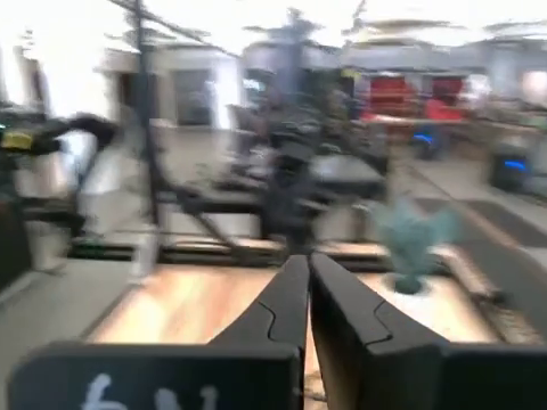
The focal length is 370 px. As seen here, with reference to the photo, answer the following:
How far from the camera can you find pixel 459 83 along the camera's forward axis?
503.0 cm

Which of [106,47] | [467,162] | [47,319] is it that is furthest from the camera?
[467,162]

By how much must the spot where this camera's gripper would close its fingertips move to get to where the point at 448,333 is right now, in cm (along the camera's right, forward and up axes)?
(31.3, 56.6, -21.8)

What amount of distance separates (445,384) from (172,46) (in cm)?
538.6

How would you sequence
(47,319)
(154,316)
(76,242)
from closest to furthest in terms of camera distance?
(154,316), (76,242), (47,319)

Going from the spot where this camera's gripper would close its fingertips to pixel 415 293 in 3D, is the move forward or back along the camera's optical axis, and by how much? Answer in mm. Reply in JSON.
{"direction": "forward", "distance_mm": 568}

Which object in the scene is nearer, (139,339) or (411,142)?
(139,339)

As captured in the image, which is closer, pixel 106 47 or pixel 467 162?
pixel 106 47

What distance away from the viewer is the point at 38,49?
3927mm

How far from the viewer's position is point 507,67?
486.4 centimetres

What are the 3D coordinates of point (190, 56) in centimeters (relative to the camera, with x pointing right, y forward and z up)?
(-108.2, 482.2, 194.5)

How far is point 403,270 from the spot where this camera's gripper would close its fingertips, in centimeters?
61.5

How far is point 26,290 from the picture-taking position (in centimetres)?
248.2

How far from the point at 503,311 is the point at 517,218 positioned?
3972 millimetres

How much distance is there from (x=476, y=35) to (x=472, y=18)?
0.224 metres

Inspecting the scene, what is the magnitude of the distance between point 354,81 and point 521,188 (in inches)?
169.44

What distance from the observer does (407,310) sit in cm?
67.4

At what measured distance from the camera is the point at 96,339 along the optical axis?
661 millimetres

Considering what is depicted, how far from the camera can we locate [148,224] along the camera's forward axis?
92.9 cm

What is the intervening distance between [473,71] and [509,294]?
3.614m

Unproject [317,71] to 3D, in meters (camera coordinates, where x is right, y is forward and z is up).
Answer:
(0.182, 1.531, 0.555)

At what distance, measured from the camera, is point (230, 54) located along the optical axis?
15.730ft

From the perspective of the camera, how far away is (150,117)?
85.4 centimetres

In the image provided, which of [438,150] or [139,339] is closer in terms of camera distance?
[139,339]

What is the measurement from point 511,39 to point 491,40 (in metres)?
0.230

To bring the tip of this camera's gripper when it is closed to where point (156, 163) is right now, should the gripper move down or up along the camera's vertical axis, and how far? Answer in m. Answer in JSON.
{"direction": "up", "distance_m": 0.120}

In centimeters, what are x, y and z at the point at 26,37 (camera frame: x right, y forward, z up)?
(-257.1, 380.8, 175.1)
